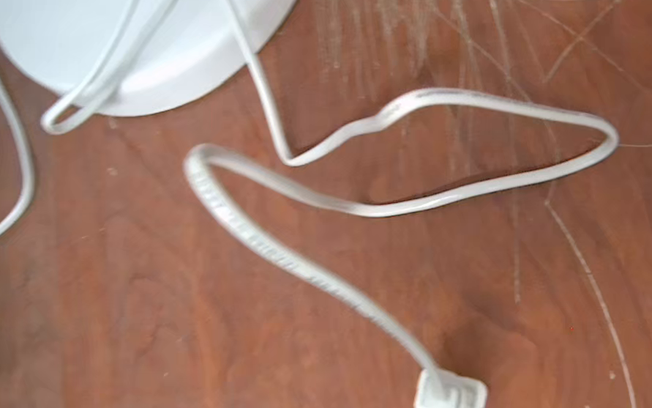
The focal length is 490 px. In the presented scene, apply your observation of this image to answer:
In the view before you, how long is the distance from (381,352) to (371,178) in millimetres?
79

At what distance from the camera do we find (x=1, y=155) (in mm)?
346

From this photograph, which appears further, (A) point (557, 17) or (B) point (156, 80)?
(B) point (156, 80)

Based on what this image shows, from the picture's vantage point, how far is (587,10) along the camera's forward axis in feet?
0.743

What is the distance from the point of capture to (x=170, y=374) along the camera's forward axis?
0.853 feet

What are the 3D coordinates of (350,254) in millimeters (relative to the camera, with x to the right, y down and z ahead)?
(13, 24, 238)

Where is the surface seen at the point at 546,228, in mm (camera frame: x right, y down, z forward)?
(98, 10, 207)

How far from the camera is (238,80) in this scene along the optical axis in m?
0.291

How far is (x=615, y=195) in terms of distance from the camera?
0.654 feet

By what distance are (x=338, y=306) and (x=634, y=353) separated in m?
0.130

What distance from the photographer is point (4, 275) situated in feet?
1.047

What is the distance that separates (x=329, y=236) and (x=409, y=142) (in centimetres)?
5.8

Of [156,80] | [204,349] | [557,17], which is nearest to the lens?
[557,17]

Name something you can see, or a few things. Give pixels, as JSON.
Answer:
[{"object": "fan cord", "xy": [488, 102]}]

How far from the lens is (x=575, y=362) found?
0.187 m

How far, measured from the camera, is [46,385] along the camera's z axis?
287 mm

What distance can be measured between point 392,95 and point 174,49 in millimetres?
115

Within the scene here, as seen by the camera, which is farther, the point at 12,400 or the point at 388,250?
the point at 12,400
